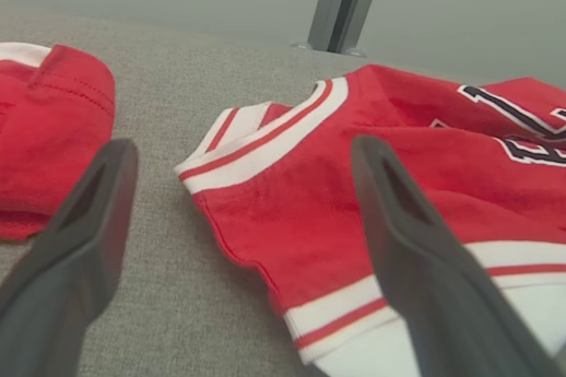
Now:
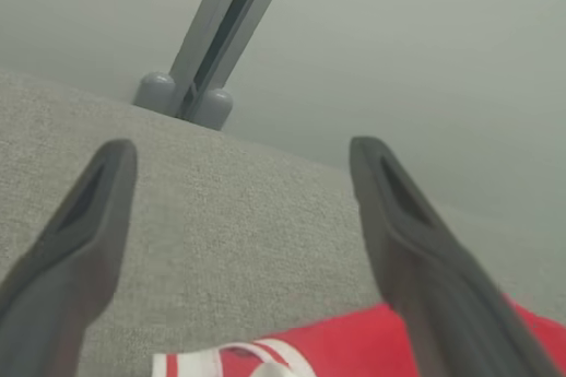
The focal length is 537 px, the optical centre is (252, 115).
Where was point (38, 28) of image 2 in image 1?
[199, 25]
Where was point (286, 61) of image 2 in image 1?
[410, 12]
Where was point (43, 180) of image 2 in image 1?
[253, 81]
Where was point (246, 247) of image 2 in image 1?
hidden
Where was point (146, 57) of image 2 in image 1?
[288, 31]
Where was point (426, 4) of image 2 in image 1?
out of view
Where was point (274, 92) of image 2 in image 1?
[404, 43]
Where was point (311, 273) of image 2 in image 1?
hidden
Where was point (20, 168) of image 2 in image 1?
[236, 76]
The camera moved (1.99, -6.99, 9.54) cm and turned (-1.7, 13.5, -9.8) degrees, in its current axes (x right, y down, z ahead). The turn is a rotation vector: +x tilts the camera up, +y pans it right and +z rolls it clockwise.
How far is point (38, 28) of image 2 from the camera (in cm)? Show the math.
Match in image 1: (199, 25)
Lens distortion: small
Without the rotation = (199, 25) rotated by (1.7, -13.5, 9.8) degrees = (85, -16)
Shift in x = 85 - 38 = 47 px
Pixels from centre = 85 - 252 = -167 px
Depth = (focal length * move right - pixels from centre * move ahead) / shift = (537 * 1.99 - (-167) * 9.54) / 47 = (1068.63 - (-1593.18)) / 47 = 2661.81 / 47 = 56.6 cm
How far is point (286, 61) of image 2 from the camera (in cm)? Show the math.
Match in image 1: (410, 12)
Lens distortion: small
Without the rotation = (410, 12) rotated by (1.7, -13.5, 9.8) degrees = (296, 17)
Shift in y = 17 - 61 = -44 px
Pixels from centre = 17 - 115 = -98 px
Depth = (focal length * move down - pixels from centre * move ahead) / shift = (537 * (-6.99) - (-98) * 9.54) / (-44) = (-3753.63 - (-934.92)) / (-44) = -2818.71 / (-44) = 64.1 cm
